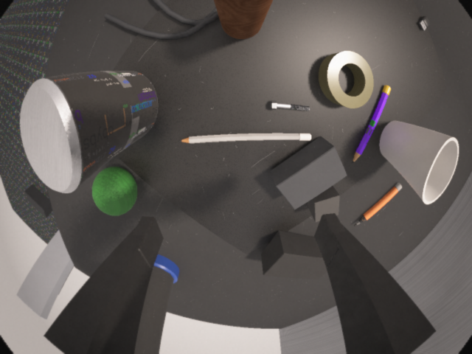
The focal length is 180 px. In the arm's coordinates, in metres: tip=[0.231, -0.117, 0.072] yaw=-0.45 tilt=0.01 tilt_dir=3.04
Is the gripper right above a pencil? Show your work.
Pencil: pixel (247, 137)
Spot straight below the gripper: (238, 157)
Offset right in the picture ≈ 0.009 m
Offset up in the picture ≈ 0.023 m
Picture right, in the arm's axes = (cos(yaw), sin(yaw)) = (cos(-0.45), sin(-0.45)) = (0.900, -0.435)
Picture up, in the arm's axes = (-sin(yaw), cos(yaw)) = (0.435, 0.900)
Move = offset right · picture right + offset up · picture up = 0.009 · (0.900, -0.435) + 0.023 · (0.435, 0.900) = (0.018, 0.017) m
Goal = tip + move = (0.231, -0.117) + (0.018, 0.017) = (0.249, -0.100) m
Distance to move = √(0.018² + 0.017²) = 0.025 m
Lined up (within 0.02 m)? 0.025 ≥ 0.02, so no
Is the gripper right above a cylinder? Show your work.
Cylinder: pixel (242, 16)
Spot straight below the gripper: (238, 157)
Offset right in the picture ≈ 0.004 m
Offset up in the picture ≈ 0.115 m
Picture right, in the arm's axes = (cos(yaw), sin(yaw)) = (cos(-0.45), sin(-0.45)) = (0.900, -0.435)
Picture up, in the arm's axes = (-sin(yaw), cos(yaw)) = (0.435, 0.900)
Move = offset right · picture right + offset up · picture up = 0.004 · (0.900, -0.435) + 0.115 · (0.435, 0.900) = (0.054, 0.102) m
Goal = tip + move = (0.231, -0.117) + (0.054, 0.102) = (0.285, -0.015) m
Distance to move = √(0.054² + 0.102²) = 0.115 m
Lined up (within 0.02 m)? 0.115 ≥ 0.02, so no
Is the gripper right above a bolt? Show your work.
Bolt: pixel (287, 106)
Spot straight below the gripper: (238, 157)
Offset right in the picture ≈ 0.046 m
Offset up in the picture ≈ 0.053 m
Picture right, in the arm's axes = (cos(yaw), sin(yaw)) = (cos(-0.45), sin(-0.45)) = (0.900, -0.435)
Picture up, in the arm's axes = (-sin(yaw), cos(yaw)) = (0.435, 0.900)
Move = offset right · picture right + offset up · picture up = 0.046 · (0.900, -0.435) + 0.053 · (0.435, 0.900) = (0.064, 0.028) m
Goal = tip + move = (0.231, -0.117) + (0.064, 0.028) = (0.295, -0.089) m
Distance to move = √(0.064² + 0.028²) = 0.070 m
Lined up (within 0.02 m)? 0.070 ≥ 0.02, so no
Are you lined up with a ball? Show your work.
Ball: pixel (114, 191)
Spot straight below the gripper: (238, 157)
Offset right in the picture ≈ -0.124 m
Offset up in the picture ≈ -0.011 m
Picture right, in the arm's axes = (cos(yaw), sin(yaw)) = (cos(-0.45), sin(-0.45)) = (0.900, -0.435)
Picture up, in the arm's axes = (-sin(yaw), cos(yaw)) = (0.435, 0.900)
Move = offset right · picture right + offset up · picture up = -0.124 · (0.900, -0.435) + (-0.011) · (0.435, 0.900) = (-0.116, 0.044) m
Goal = tip + move = (0.231, -0.117) + (-0.116, 0.044) = (0.115, -0.073) m
Distance to move = √((-0.116)² + 0.044²) = 0.124 m
Lined up (within 0.02 m)? 0.124 ≥ 0.02, so no
